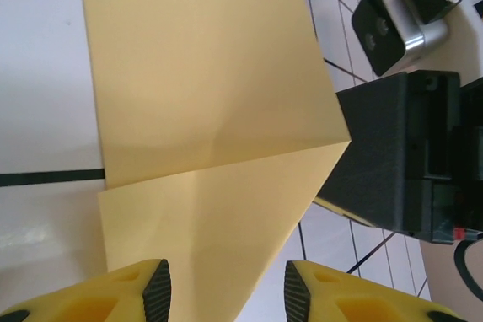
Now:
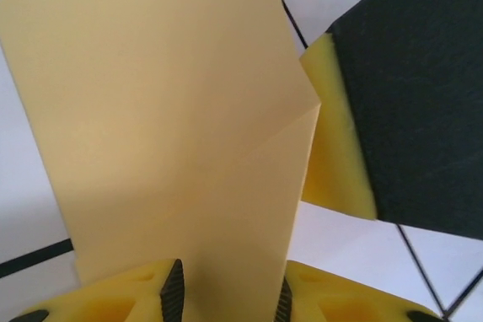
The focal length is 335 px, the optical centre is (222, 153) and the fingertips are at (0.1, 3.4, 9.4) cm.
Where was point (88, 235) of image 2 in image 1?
[116, 170]
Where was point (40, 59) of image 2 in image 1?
[110, 16]
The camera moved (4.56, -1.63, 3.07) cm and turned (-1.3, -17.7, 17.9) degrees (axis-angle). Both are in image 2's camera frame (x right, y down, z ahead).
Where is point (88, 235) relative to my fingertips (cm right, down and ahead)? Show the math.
Same point in image 1: (116, 170)
Lens distortion: small
Corrected for the turn = (116, 170) rotated by (1.3, 17.7, -17.9) degrees = (230, 176)
Parallax in x = 230 - 88 = 142 px
Pixels from centre = 230 - 222 = 8 px
Depth = (focal length * move right - pixels from centre * move ahead) / parallax = (335 * 4.56 - 8 * 3.07) / 142 = (1527.6 - 24.56) / 142 = 1503.04 / 142 = 10.6 cm
Right of the camera = (x - centre x) * depth / focal length = (88 - 222) * 10.6 / 335 = -4.2 cm
Down from the camera = (y - centre y) * depth / focal length = (235 - 153) * 10.6 / 335 = 2.6 cm
From the fingertips = (right, down, depth) - fingertips = (-4.2, 2.6, 10.6) - (0.1, 3.4, 9.4) = (-4.3, -0.8, 1.2) cm
If I closed now, would that point be between the fingertips? maybe
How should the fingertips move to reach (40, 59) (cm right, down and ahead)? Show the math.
Same point in image 1: (110, 16)
Lens distortion: small
Corrected for the turn = (110, 16) rotated by (1.3, 17.7, -17.9) degrees = (180, 40)
Parallax in x = 180 - 40 = 140 px
Pixels from centre = 180 - 222 = -42 px
Depth = (focal length * move right - pixels from centre * move ahead) / parallax = (335 * 4.56 - (-42) * 3.07) / 140 = (1527.6 - (-128.94)) / 140 = 1656.54 / 140 = 11.8 cm
Right of the camera = (x - centre x) * depth / focal length = (40 - 222) * 11.8 / 335 = -6.4 cm
Down from the camera = (y - centre y) * depth / focal length = (59 - 153) * 11.8 / 335 = -3.3 cm
From the fingertips = (right, down, depth) - fingertips = (-6.4, -3.3, 11.8) - (0.1, 3.4, 9.4) = (-6.5, -6.7, 2.4) cm
If I closed now, would that point be between the fingertips? no
